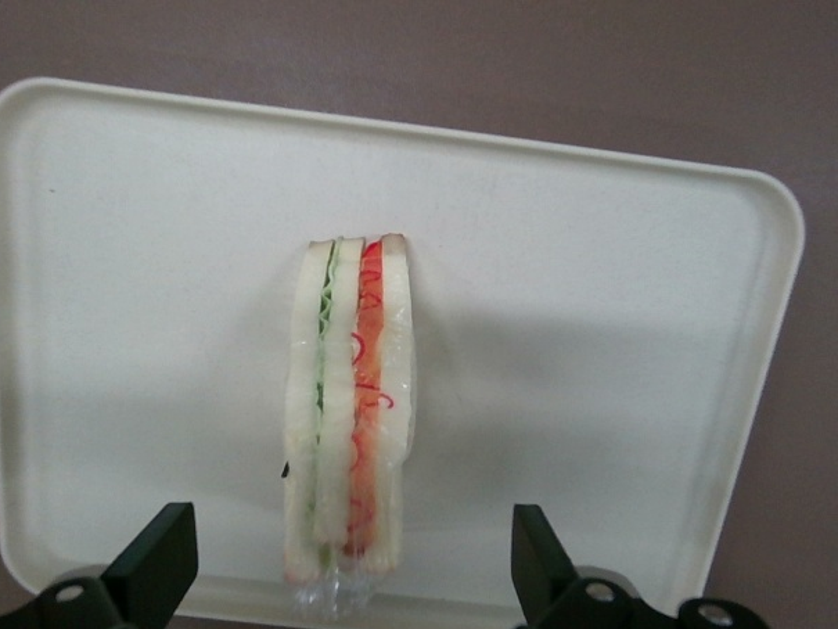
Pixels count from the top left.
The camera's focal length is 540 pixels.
Sideways, where's the tray located at (589, 306) compared to the fingertips in inches?
right by 4.2 inches

What distance along the pointing axis separates the jaws from the tray located at (589, 306) in inches?
approx. 4.2 inches

